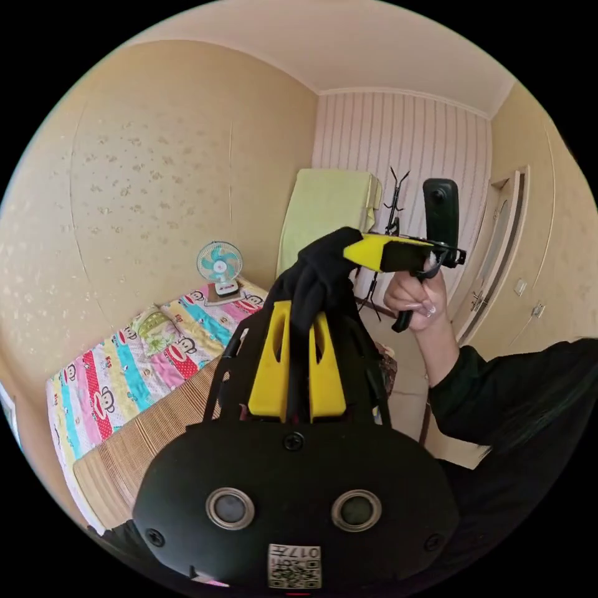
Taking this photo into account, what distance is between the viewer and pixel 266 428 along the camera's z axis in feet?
0.16

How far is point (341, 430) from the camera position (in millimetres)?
48

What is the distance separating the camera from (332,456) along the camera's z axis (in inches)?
1.63

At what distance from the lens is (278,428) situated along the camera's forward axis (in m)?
0.05
